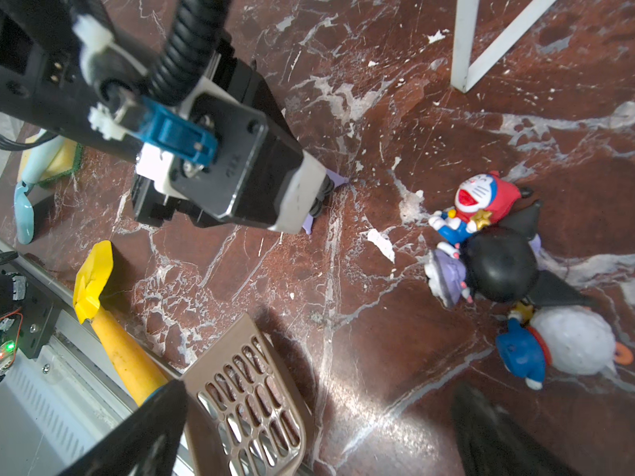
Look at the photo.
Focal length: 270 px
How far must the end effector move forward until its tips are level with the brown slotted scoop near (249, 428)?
approx. 5.9cm

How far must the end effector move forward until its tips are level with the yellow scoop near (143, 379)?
approx. 9.1cm

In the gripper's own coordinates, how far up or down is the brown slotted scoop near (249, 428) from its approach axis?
12.2cm down

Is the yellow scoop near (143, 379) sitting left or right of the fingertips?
left

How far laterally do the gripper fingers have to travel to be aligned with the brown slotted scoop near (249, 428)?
4.7cm to the left

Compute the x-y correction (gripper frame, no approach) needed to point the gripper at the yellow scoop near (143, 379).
14.1cm to the left and 11.1cm down

